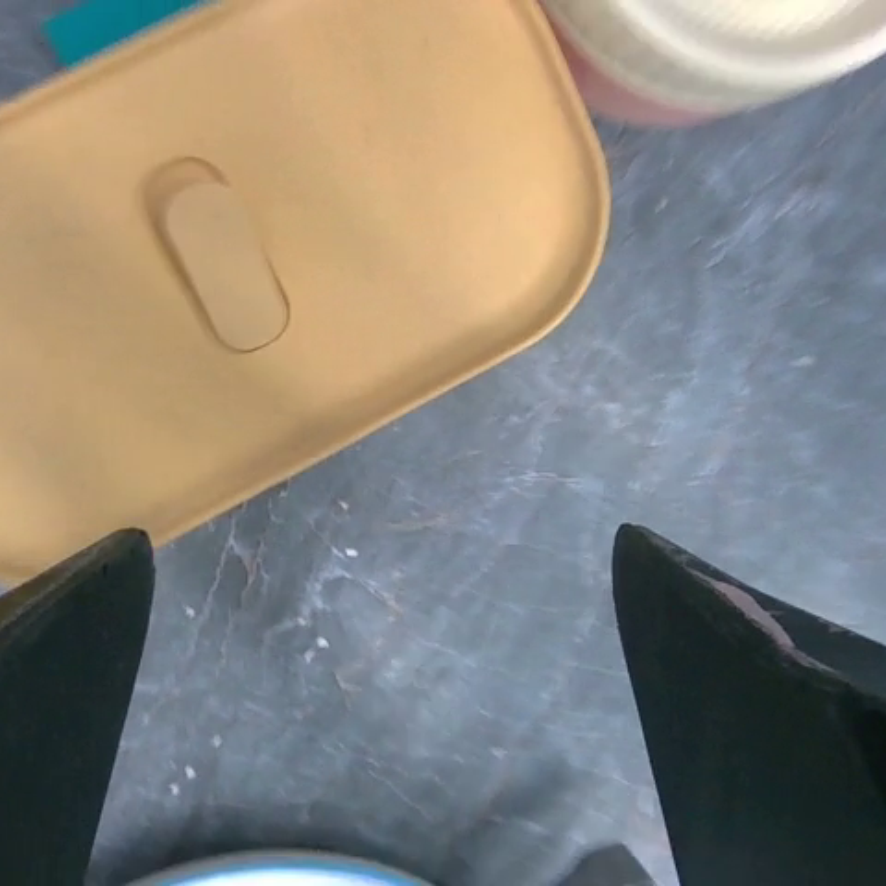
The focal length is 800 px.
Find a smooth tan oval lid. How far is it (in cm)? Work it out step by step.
Location: (183, 268)
Opposite edges: (99, 60), (307, 466)
Size in the image = √((307 - 99)² + (466 - 60)²) = 456 px
Actual size ≈ 10.4 cm
Distance from the camera = focal length · actual size / size in the image = 800 · 10.4 / 456 = 18.2 cm
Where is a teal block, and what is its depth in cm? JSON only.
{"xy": [85, 35], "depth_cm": 20.9}
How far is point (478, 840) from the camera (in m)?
0.283
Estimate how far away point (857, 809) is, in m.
0.071
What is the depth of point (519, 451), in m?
0.259
